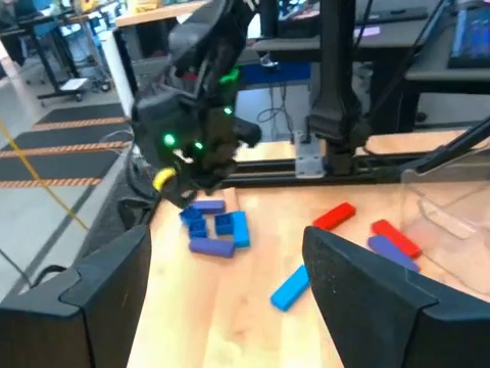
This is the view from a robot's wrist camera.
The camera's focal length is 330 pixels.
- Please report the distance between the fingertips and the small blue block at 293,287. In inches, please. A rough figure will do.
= 15
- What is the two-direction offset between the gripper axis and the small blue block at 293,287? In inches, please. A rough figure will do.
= right 5; down 9
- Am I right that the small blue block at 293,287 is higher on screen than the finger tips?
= no
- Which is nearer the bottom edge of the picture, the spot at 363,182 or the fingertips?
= the fingertips
